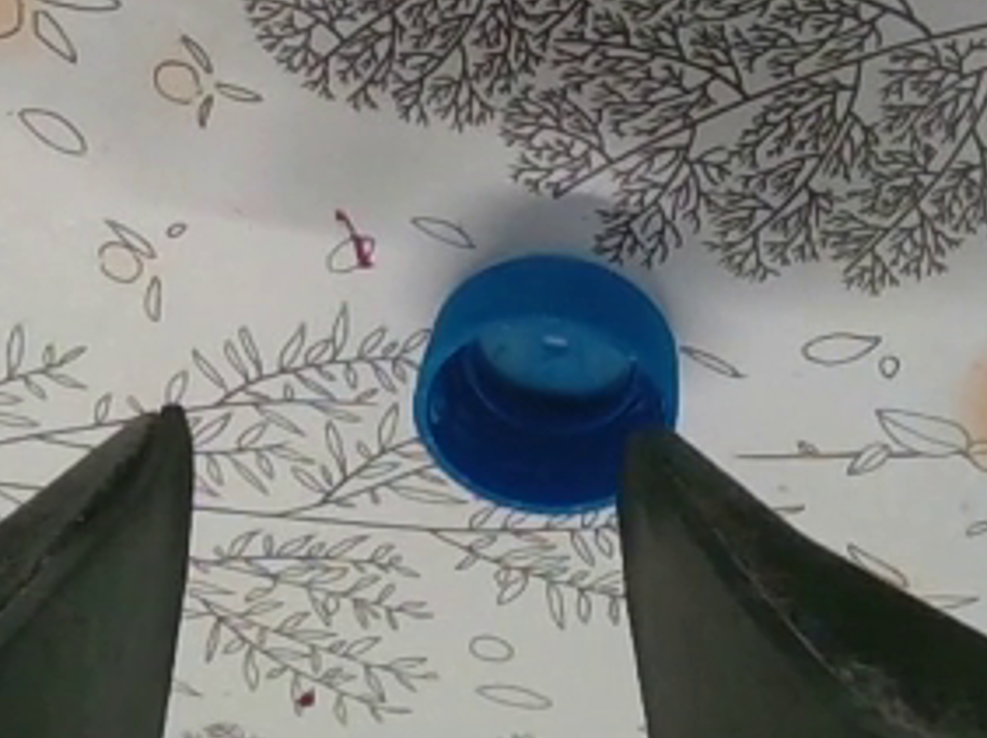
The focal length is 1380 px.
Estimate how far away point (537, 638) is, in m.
0.204
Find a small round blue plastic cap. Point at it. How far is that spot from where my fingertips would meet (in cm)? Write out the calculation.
Where the fingertips would meet: at (403, 448), depth ≈ 14.9 cm
Small round blue plastic cap: at (547, 365), depth ≈ 16.7 cm
Ahead = object depth - fingertip depth = 16.7 - 14.9 = 1.8 cm
Right of the fingertips ≈ 1.7 cm
Down from the fingertips ≈ -0.8 cm
Straight-line distance = sqrt(ahead^2 + right^2 + down^2) = sqrt(1.8^2 + 1.7^2 + (-0.8)^2) = 2.6 cm
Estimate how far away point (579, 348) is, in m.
0.164
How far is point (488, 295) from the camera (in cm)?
16.3
